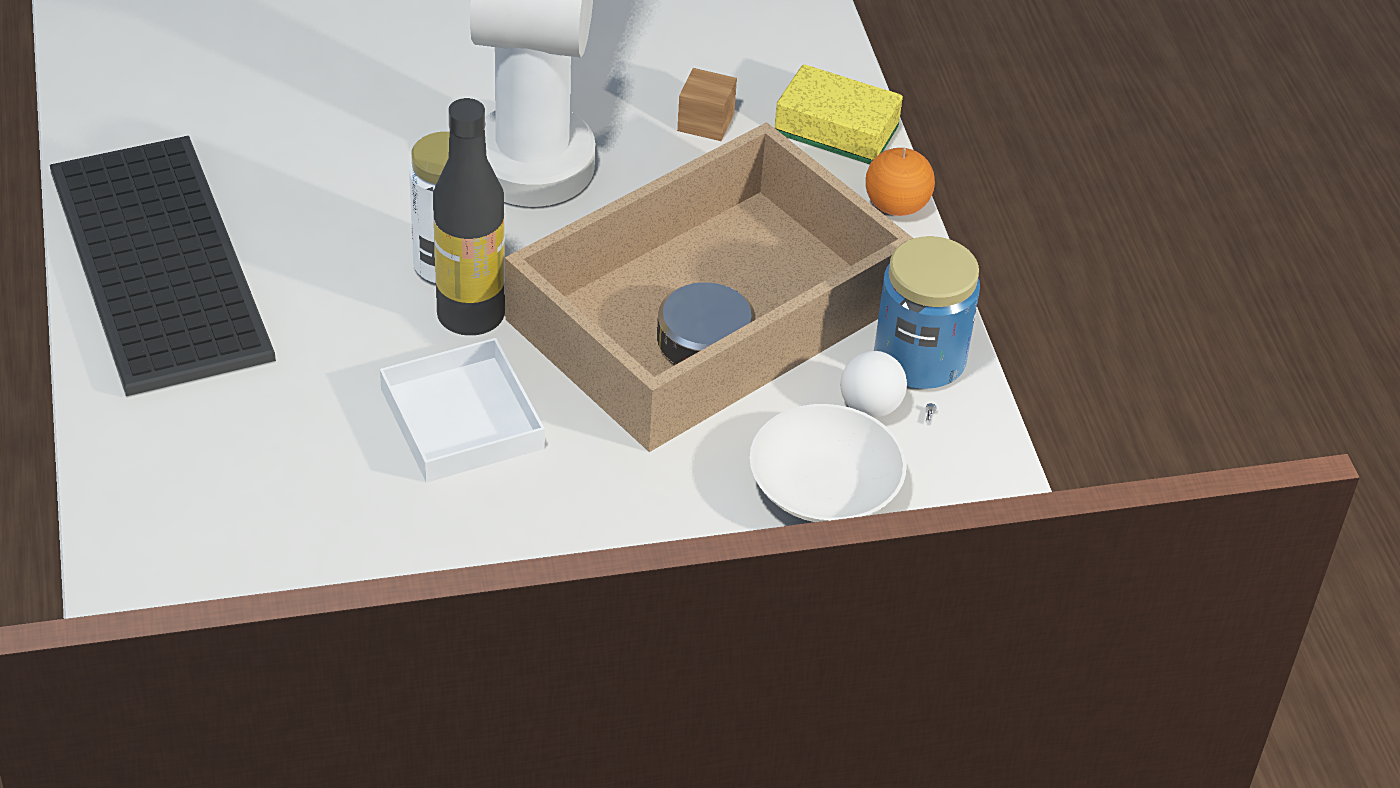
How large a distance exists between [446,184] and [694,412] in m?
0.283

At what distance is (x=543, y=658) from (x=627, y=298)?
2.554 ft

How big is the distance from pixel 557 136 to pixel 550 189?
4.9 cm

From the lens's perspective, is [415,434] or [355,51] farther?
[355,51]

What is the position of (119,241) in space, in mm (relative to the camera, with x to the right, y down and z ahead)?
(-516, -136, 2266)

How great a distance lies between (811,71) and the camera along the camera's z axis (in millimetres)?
2445

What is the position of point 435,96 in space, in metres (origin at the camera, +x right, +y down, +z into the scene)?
(-0.254, -0.286, 2.452)

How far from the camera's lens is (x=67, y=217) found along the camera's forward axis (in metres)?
2.291

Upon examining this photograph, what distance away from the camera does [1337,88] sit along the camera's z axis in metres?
3.917

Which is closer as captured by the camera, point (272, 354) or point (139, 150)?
point (272, 354)

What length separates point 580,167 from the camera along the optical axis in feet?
7.683

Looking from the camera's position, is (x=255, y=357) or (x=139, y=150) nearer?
(x=255, y=357)

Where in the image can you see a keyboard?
(160,265)

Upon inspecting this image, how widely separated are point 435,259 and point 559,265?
0.112 metres

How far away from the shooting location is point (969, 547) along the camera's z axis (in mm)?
1538

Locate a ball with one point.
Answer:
[873,383]

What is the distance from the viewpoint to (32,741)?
1485 mm

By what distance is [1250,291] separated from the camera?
3.591 meters

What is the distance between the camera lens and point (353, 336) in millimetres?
2222
